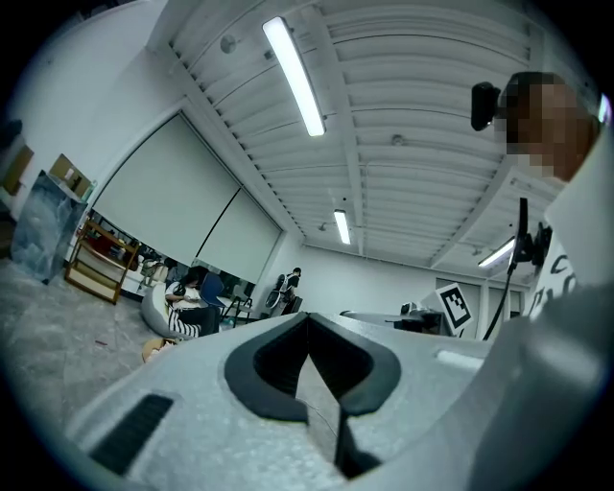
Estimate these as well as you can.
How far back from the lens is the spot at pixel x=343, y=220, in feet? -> around 8.2ft
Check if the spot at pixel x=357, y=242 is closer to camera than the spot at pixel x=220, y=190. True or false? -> false
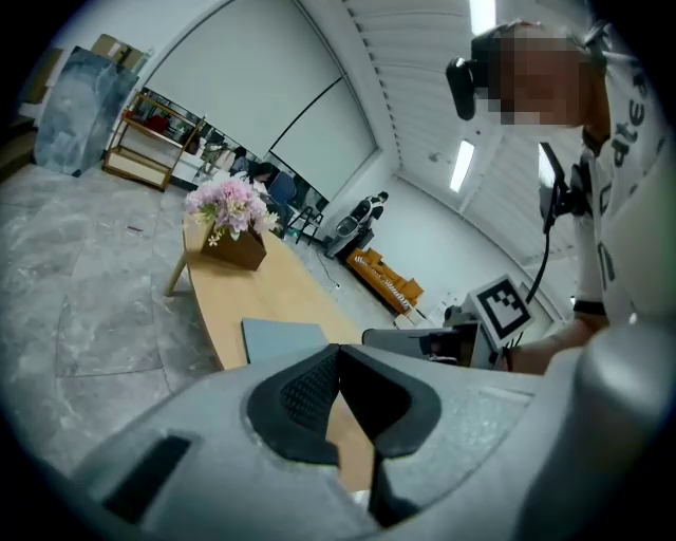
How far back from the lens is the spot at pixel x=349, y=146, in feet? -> around 8.6ft
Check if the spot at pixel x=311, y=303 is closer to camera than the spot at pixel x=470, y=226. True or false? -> true
